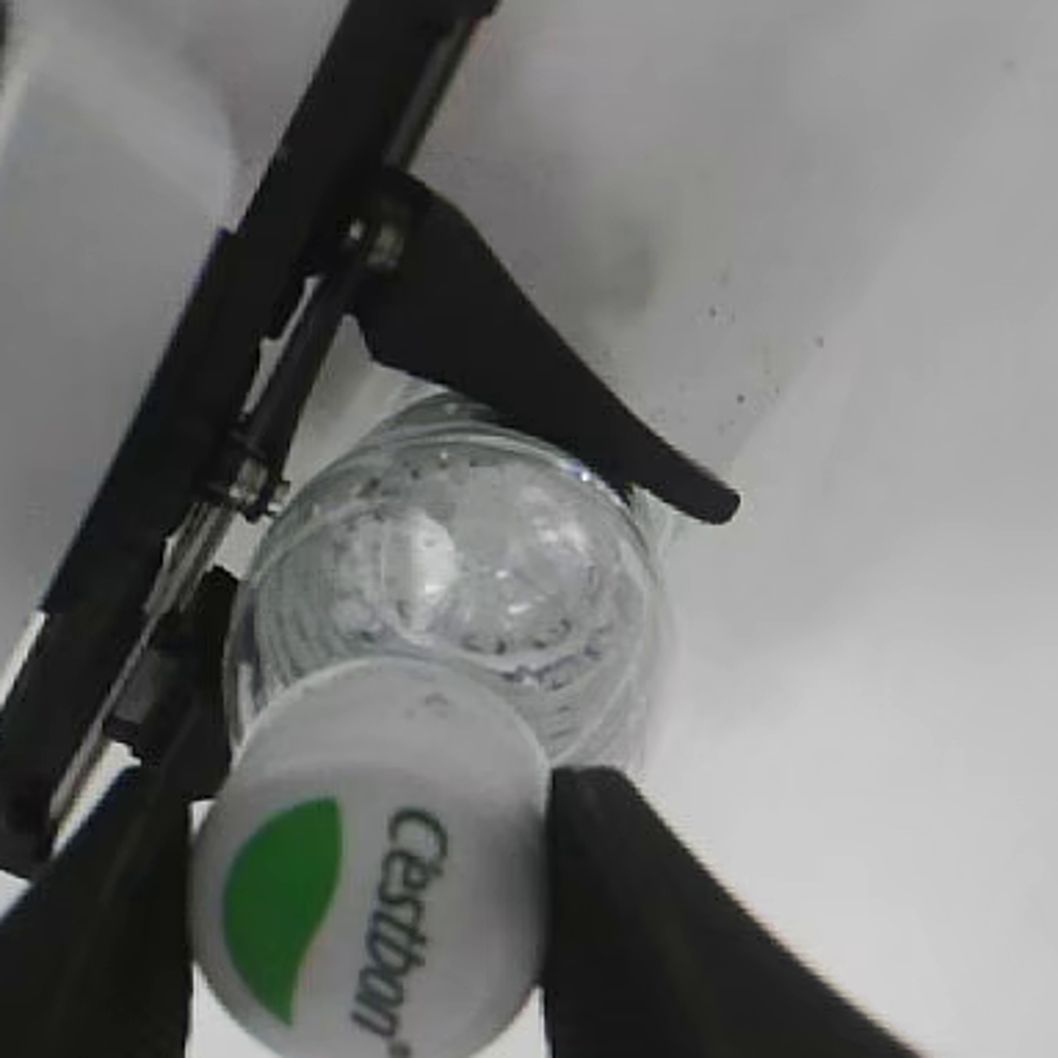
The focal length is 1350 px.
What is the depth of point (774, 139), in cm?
24.8
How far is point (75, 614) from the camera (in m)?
0.198
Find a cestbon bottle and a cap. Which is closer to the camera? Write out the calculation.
Cestbon bottle: pixel (451, 595), depth ≈ 17.5 cm
Cap: pixel (368, 910), depth ≈ 11.0 cm
Comparison: 11.0 < 17.5
Answer: cap
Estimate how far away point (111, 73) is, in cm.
11.7
